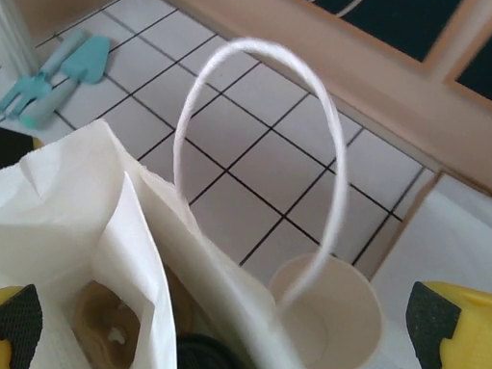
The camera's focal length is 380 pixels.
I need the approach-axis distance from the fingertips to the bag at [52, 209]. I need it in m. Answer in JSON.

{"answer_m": 0.128}

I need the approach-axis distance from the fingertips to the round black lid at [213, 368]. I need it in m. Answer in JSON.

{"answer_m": 0.118}

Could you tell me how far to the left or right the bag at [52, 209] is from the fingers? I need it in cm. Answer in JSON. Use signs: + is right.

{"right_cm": -10.2}

